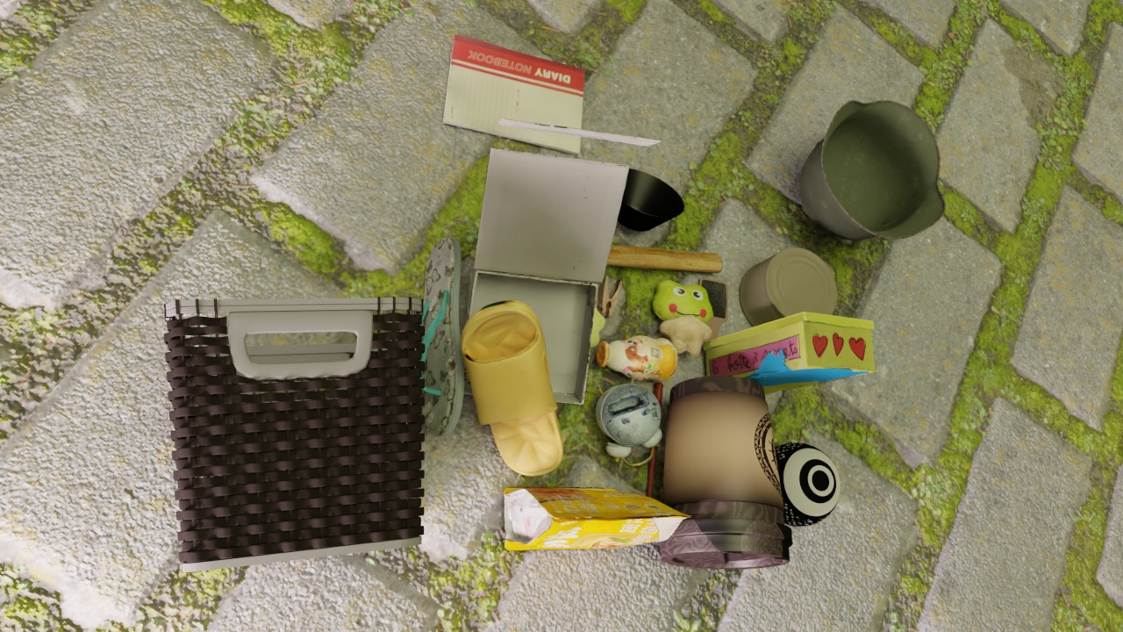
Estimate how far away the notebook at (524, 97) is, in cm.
120.2
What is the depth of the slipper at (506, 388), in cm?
96.1
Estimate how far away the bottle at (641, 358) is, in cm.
112.0
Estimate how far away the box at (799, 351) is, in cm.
110.2
